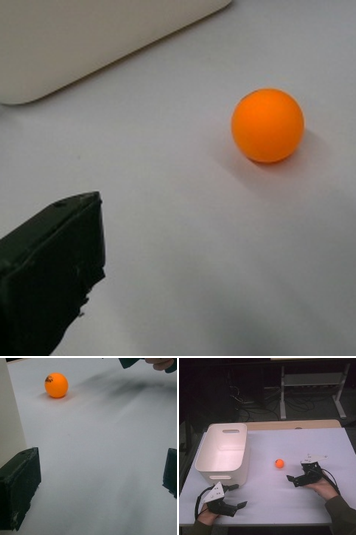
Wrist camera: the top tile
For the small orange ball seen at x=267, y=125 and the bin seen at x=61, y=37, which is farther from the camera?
bin

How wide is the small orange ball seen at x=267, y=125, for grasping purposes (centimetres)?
3.9

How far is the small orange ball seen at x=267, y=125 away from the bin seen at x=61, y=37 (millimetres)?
161

